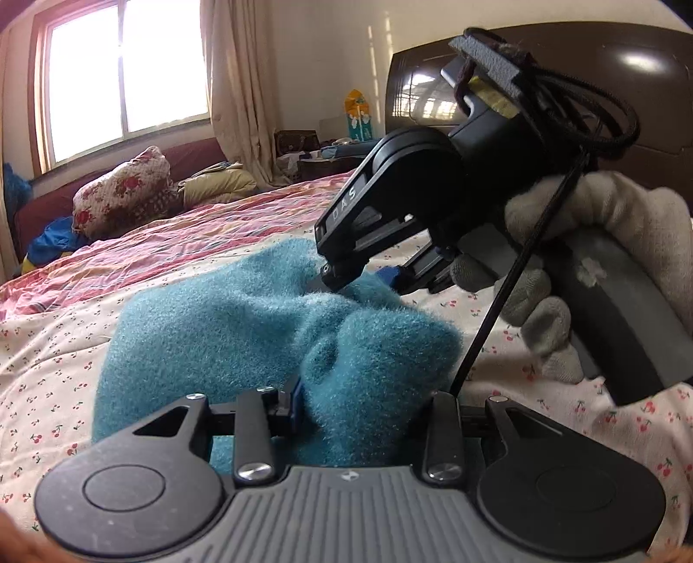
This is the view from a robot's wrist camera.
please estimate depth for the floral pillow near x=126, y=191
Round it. 126 centimetres
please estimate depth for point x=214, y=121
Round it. 176 centimetres
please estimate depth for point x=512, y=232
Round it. 12 centimetres
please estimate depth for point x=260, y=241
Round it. 62 centimetres
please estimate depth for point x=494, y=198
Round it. 13 centimetres
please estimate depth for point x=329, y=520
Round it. 5 centimetres
